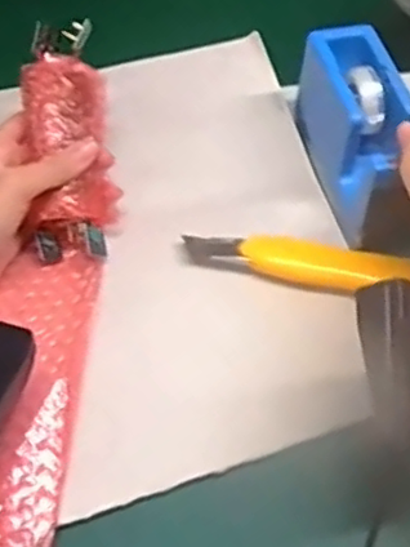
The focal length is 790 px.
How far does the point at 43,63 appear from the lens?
464 mm

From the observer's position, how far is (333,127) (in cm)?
50.4

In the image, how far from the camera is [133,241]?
0.497m

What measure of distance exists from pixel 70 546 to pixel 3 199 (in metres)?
0.180

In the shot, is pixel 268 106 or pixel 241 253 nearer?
pixel 241 253

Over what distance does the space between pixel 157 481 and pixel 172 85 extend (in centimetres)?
29.0

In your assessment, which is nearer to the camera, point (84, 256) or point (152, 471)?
point (152, 471)

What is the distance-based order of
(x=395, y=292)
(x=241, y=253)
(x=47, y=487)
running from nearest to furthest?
(x=395, y=292), (x=47, y=487), (x=241, y=253)

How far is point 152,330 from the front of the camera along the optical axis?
453mm

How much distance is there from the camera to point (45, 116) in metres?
0.465

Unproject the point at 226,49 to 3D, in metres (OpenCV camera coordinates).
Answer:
(0.016, -0.168, 0.580)

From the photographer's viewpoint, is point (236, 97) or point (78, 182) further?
point (236, 97)

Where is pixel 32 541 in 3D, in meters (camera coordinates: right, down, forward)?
(-0.079, 0.123, 0.382)

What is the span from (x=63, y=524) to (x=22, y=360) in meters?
0.080

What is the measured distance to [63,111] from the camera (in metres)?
0.465

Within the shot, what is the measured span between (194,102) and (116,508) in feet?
0.945

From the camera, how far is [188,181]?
1.730 ft

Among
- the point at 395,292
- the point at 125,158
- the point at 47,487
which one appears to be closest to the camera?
the point at 395,292

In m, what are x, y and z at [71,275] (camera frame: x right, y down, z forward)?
(-0.079, 0.000, 0.476)

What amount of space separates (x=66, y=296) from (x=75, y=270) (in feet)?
0.063

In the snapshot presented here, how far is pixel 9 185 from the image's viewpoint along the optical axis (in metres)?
0.435

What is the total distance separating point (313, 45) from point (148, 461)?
10.98 inches

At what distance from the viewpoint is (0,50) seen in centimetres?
64.1
